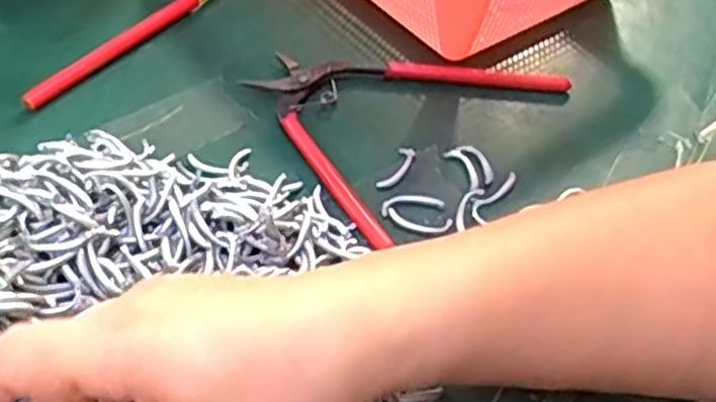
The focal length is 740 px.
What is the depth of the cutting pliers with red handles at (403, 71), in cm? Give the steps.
Opposite edges: (367, 240), (567, 78)
Real size ≈ 13.6 cm
Size in pixels = √((567 − 367)² + (240 − 78)²) = 257 px
Distance from the camera = focal length × real size ÷ size in pixels = 740 × 13.6 ÷ 257 = 39.2 cm
